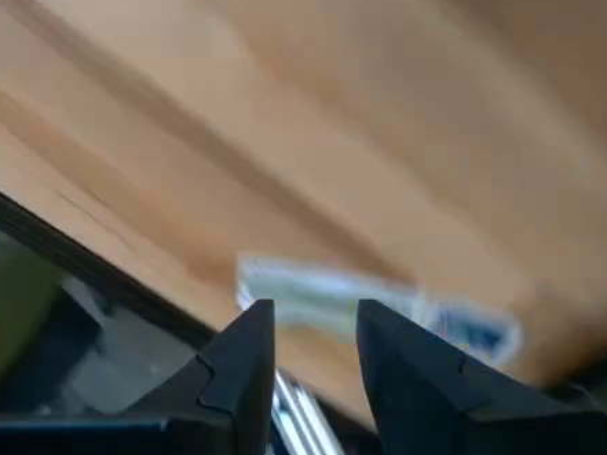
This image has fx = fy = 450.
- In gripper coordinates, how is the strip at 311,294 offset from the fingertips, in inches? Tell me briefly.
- It's 0.3 inches right, 1.9 inches down and 4.1 inches forward.
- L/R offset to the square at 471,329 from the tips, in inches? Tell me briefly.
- From here, 3.4 inches right.
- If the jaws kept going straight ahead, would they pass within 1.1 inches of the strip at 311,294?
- Nope.
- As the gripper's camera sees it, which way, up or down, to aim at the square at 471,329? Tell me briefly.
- Camera frame says down.
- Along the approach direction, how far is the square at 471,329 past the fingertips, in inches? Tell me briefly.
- Approximately 3.8 inches.
